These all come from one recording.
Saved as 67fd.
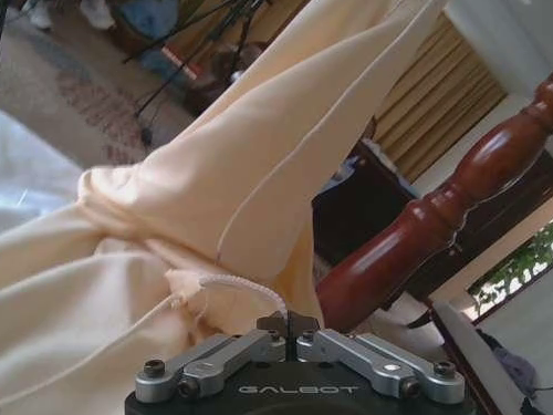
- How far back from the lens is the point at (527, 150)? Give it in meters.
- 0.62 m
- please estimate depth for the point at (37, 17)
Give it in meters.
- 2.45 m
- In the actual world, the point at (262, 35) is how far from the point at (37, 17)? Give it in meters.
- 2.24 m
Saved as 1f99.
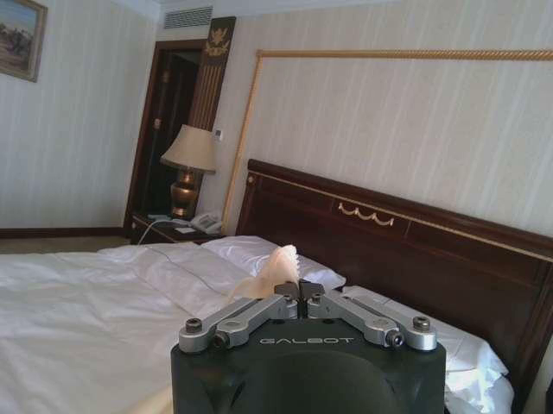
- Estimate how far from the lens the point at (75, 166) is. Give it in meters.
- 3.28 m
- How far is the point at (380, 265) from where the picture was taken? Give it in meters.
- 1.90 m
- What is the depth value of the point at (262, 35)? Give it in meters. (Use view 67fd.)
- 4.24 m
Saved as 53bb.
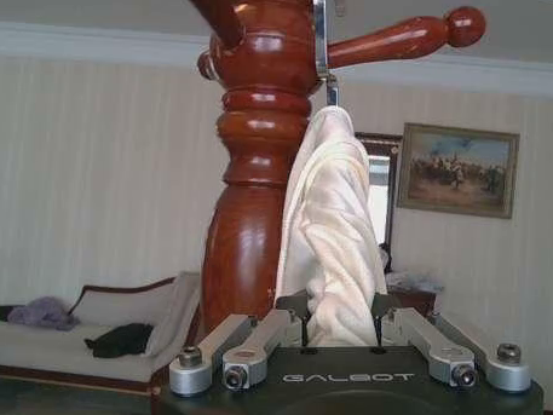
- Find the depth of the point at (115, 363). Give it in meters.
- 2.72 m
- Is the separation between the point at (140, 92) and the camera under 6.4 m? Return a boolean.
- True
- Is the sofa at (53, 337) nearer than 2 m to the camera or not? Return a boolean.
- False
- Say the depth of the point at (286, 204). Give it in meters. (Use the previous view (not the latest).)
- 2.33 m
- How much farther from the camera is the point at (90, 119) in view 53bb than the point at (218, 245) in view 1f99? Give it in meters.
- 1.46 m
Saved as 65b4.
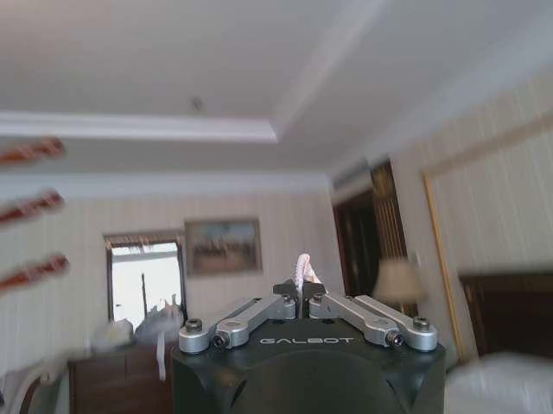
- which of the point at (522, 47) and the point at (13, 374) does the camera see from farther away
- The point at (13, 374)
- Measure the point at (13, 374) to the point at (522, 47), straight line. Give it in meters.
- 3.89 m
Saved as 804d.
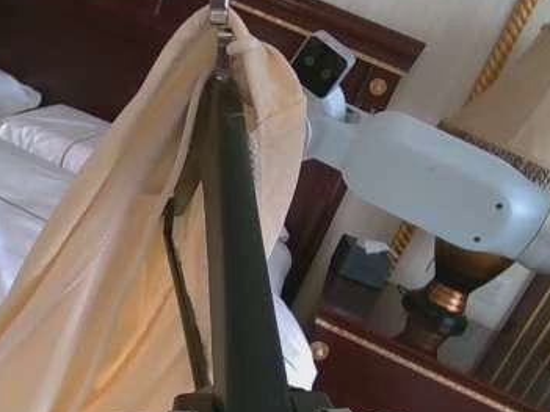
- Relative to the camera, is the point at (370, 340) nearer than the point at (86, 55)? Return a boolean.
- True
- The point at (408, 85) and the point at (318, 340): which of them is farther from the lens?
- The point at (408, 85)
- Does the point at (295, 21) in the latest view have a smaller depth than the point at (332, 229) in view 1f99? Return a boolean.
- True
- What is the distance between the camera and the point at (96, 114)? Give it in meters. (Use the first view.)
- 2.20 m
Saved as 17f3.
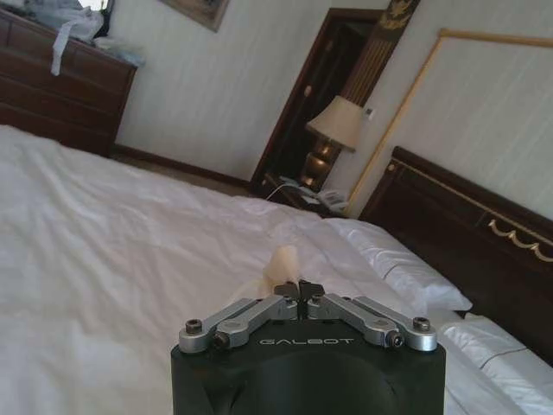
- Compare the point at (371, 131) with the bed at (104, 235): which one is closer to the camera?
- The bed at (104, 235)
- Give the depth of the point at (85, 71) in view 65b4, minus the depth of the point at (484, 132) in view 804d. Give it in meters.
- 0.59 m
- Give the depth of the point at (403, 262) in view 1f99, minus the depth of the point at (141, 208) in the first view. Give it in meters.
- 1.48 m
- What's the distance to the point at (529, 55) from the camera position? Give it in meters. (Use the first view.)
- 4.17 m
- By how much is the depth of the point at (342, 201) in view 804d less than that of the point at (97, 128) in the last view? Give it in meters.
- 0.86 m
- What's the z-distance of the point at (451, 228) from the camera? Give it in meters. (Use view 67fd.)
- 0.66 m
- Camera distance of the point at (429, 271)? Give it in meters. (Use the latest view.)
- 1.85 m
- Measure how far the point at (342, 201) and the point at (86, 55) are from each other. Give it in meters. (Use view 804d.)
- 0.86 m
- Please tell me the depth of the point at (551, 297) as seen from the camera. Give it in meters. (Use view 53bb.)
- 3.22 m
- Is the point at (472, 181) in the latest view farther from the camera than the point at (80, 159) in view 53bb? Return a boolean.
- False
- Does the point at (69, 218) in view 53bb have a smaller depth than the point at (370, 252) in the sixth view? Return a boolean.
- False
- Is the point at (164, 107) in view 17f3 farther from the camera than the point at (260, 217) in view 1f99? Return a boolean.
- True
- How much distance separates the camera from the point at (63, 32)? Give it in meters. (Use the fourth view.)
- 1.68 m
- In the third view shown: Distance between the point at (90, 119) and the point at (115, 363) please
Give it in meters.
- 1.82 m
